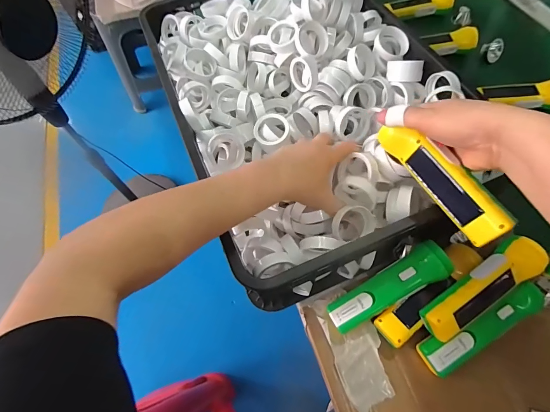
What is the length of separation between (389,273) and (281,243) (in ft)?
0.48

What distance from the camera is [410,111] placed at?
31.4cm

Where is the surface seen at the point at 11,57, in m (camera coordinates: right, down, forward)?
(-0.576, -0.325, 0.677)

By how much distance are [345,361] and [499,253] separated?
0.24 meters

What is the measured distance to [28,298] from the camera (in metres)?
0.22

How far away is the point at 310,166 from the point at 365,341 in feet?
0.80

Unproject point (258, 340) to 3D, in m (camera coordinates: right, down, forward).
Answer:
(-0.061, 0.513, 1.166)

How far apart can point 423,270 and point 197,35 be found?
0.54 m

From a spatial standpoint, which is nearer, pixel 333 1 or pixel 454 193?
pixel 454 193

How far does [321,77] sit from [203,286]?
0.91 metres

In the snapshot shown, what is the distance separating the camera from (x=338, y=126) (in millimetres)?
458

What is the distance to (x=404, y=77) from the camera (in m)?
0.48

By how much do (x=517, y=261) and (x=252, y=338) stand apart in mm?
984

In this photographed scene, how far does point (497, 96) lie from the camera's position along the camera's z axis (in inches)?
23.68

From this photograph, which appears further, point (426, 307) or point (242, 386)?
point (242, 386)

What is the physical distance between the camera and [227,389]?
3.049 ft

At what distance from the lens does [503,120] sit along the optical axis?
10.17 inches

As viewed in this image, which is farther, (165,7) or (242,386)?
(242,386)

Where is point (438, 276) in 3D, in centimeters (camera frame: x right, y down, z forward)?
(20.0, 8.6, 37.5)

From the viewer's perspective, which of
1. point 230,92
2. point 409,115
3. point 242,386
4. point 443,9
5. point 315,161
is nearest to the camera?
point 409,115

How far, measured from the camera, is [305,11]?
19.91 inches

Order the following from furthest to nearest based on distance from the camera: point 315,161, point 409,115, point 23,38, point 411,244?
point 23,38 → point 411,244 → point 315,161 → point 409,115

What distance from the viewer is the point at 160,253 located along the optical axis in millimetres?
271
